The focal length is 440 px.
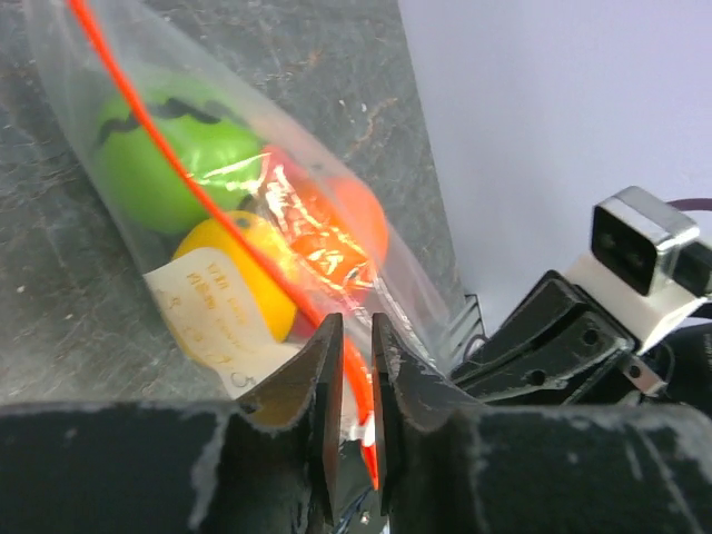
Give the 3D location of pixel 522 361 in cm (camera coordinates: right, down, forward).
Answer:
(8.1, 4.8, 22.1)

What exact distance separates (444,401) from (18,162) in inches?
9.77

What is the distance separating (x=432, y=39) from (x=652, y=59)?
0.30 metres

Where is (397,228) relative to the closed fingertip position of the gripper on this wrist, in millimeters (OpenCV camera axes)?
(47, -67, 405)

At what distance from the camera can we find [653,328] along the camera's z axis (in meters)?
0.20

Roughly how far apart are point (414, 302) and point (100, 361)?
1.286ft

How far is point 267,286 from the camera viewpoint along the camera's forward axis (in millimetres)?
205

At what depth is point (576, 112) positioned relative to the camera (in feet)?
1.98

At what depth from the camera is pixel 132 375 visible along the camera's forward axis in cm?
25.3

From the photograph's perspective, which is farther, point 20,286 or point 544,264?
point 544,264

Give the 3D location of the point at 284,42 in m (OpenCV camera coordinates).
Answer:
(-0.075, -0.212, 0.409)

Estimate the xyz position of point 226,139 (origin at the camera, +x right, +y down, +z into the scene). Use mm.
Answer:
(-69, -64, 218)

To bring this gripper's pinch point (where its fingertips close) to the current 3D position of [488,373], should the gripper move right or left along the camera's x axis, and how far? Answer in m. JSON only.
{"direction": "right", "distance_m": 0.068}

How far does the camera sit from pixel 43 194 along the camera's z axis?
22.6 cm

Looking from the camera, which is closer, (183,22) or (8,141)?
(8,141)

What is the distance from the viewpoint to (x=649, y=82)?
0.56 m

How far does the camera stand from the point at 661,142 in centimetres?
56.6

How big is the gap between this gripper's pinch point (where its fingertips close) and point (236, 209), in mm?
97

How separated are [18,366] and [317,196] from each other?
0.17m

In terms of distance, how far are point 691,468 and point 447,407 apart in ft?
0.14

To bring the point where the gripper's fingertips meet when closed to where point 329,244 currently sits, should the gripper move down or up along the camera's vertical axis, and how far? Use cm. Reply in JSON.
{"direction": "up", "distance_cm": 3.1}

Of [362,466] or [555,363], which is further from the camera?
[362,466]

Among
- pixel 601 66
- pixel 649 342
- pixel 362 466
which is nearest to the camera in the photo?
pixel 649 342

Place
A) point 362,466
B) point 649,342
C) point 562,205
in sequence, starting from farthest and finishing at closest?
point 562,205 → point 362,466 → point 649,342

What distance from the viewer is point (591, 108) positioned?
1.950 ft

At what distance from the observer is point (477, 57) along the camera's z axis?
2.117 feet

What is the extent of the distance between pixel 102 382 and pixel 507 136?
0.61 metres
